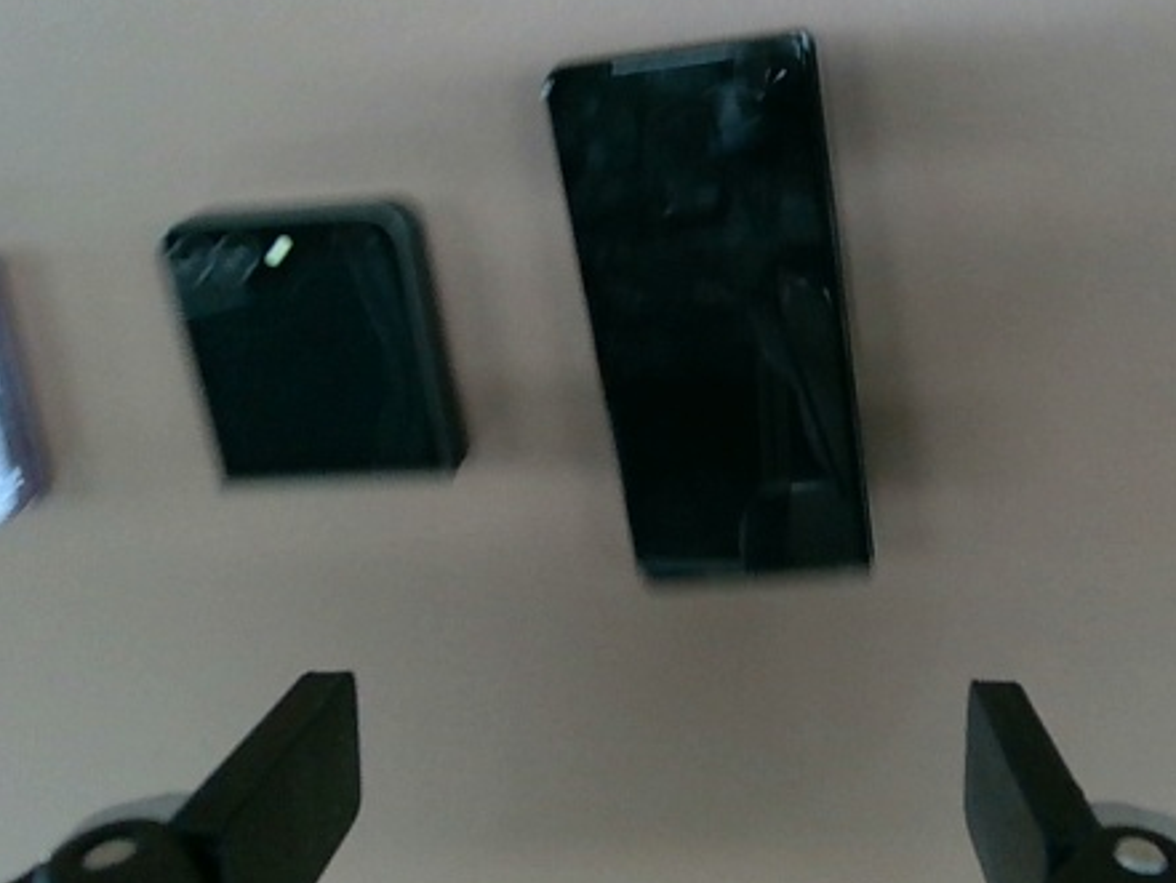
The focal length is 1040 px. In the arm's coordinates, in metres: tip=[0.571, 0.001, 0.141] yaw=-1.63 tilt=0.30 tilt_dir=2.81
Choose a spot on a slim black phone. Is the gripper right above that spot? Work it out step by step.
Slim black phone: pixel (689, 150)
Where the gripper would land: (732, 363)
Error right in the picture ≈ -0.010 m
Error up in the picture ≈ 0.058 m
Picture right, in the arm's axes = (cos(yaw), sin(yaw)) = (cos(-1.63), sin(-1.63)) = (-0.059, -0.998)
Picture up, in the arm's axes = (-sin(yaw), cos(yaw)) = (0.998, -0.059)
Move = error right · picture right + error up · picture up = -0.010 · (-0.059, -0.998) + 0.058 · (0.998, -0.059) = (0.058, 0.007) m
Goal = tip + move = (0.571, 0.001) + (0.058, 0.007) = (0.629, 0.008) m
Length of the move = √(0.058² + 0.007²) = 0.058 m
Lined up (within 0.02 m)? 0.058 ≥ 0.02, so no
